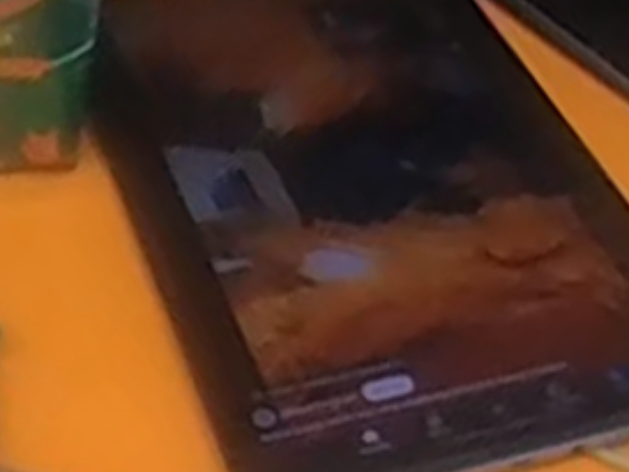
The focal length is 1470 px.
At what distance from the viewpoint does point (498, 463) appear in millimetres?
430

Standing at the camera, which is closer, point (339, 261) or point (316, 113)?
point (339, 261)

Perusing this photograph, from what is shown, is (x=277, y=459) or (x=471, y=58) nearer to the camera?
(x=277, y=459)

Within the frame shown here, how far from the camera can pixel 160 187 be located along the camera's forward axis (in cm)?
49.2

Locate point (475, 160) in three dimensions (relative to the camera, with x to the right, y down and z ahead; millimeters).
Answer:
(56, -26, 514)

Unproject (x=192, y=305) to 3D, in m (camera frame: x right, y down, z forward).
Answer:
(-0.038, 0.021, 0.456)

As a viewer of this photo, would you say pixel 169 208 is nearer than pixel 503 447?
No

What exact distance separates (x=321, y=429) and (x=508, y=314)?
77mm

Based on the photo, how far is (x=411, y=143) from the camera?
20.57 inches

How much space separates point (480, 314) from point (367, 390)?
1.87 inches

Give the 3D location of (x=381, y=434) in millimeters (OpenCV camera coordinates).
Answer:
(19, 57, 427)

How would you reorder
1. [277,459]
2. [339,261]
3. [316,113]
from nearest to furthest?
[277,459]
[339,261]
[316,113]

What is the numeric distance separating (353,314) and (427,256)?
0.034m

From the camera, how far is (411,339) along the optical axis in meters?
0.455

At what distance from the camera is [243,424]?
42.5 centimetres

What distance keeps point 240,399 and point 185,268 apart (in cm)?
5.5

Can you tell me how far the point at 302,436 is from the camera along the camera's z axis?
1.387ft

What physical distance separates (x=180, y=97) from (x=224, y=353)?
4.62 inches

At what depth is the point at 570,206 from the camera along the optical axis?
1.640 ft

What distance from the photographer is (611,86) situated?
0.561m

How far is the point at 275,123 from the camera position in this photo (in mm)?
522

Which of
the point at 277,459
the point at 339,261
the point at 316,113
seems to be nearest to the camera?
the point at 277,459
